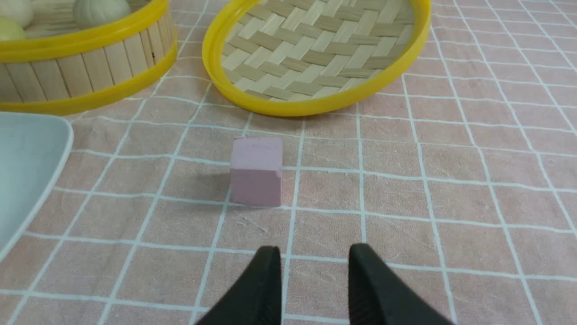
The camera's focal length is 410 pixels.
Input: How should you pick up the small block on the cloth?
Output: Grip it gently by opposite sides.
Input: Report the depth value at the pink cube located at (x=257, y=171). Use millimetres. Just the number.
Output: 264
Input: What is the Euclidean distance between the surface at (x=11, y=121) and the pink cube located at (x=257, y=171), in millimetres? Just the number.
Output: 210
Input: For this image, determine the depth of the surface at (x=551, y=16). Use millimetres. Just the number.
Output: 548
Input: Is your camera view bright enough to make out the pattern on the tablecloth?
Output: Yes, the lighting is even and the pale grid lines on the cloth show clearly.
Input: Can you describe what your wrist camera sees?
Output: Two dark gripper fingers reach in over a pinkish cloth with a pale grid pattern, with a small pinkish-purple block ahead of them. Behind it is a woven item with a yellow rim, and at the upper left is a yellow-edged basket holding pale rounded items. The edge of a whitish dish or tray shows at the left.
